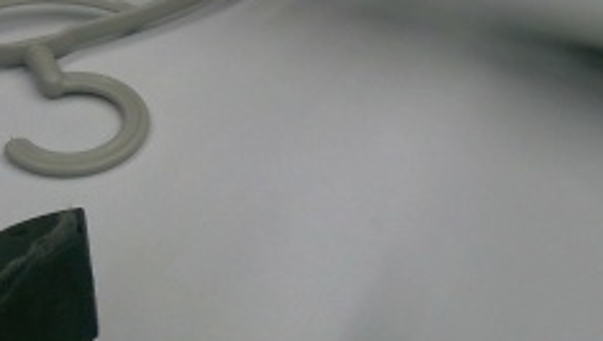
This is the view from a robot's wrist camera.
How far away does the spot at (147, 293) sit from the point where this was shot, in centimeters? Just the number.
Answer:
21
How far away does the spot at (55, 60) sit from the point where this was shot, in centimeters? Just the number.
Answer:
28
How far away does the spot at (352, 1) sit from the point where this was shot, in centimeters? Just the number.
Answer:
38
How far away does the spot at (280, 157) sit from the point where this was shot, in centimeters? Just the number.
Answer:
27
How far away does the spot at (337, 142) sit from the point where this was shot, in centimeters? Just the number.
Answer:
28
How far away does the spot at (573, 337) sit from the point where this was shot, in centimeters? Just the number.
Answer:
22
